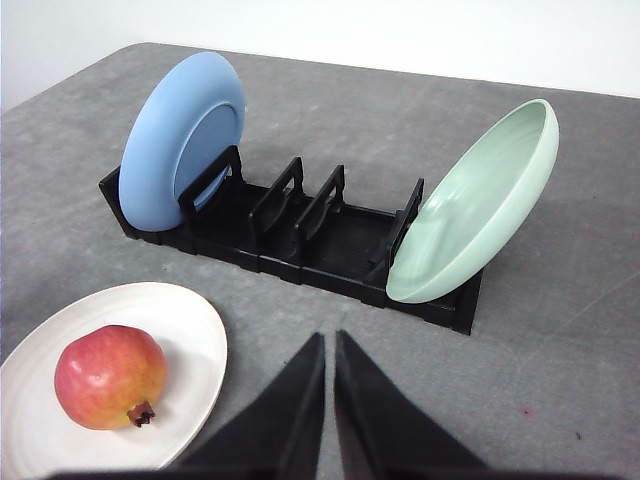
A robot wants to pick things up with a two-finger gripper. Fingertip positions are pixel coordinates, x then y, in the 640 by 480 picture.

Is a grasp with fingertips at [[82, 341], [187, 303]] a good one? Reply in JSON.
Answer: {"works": false, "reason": "slips"}

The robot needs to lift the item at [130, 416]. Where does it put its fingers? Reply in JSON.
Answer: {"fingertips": [[59, 418], [161, 335]]}

